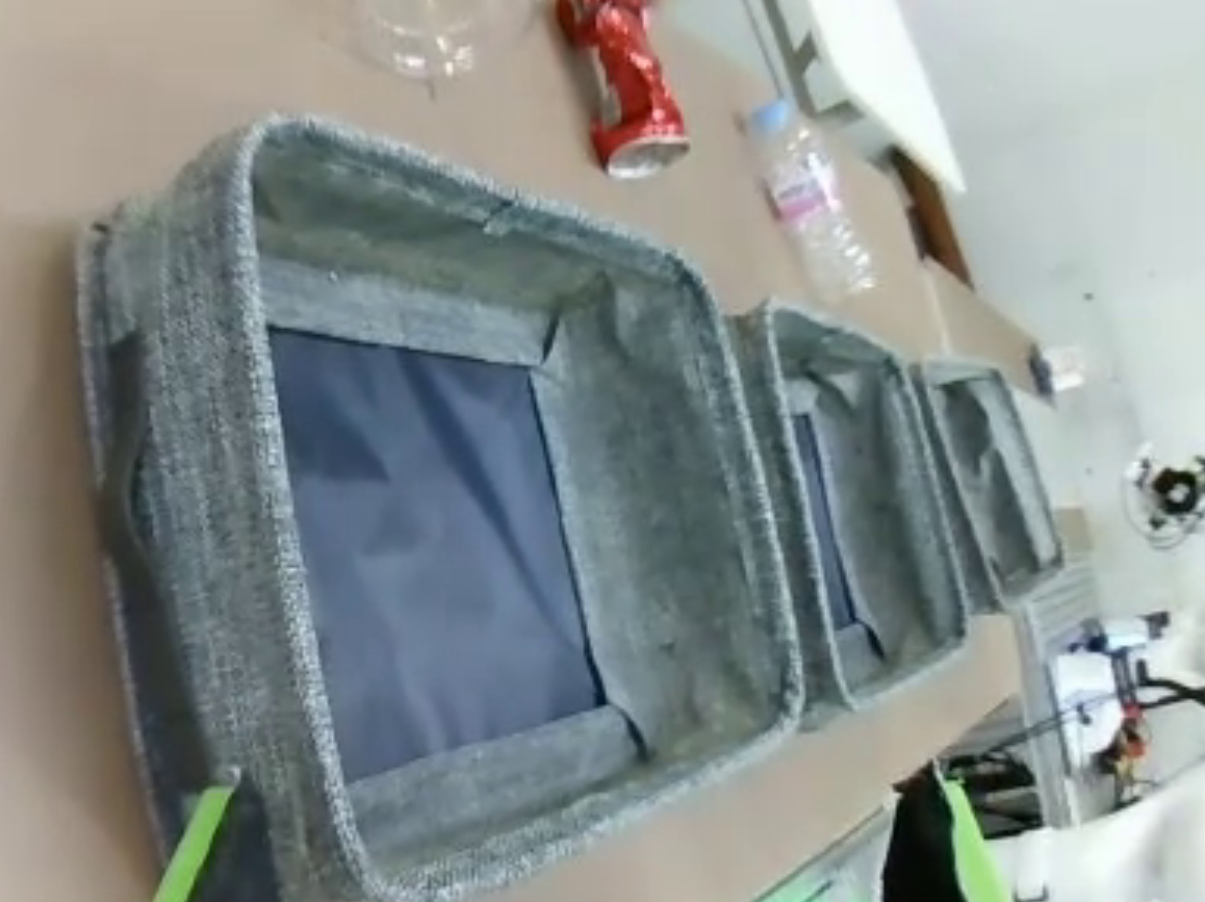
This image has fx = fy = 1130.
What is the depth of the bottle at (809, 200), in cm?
92.1
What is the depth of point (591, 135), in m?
0.650
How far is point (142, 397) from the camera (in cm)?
30.1
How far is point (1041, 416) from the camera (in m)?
2.755
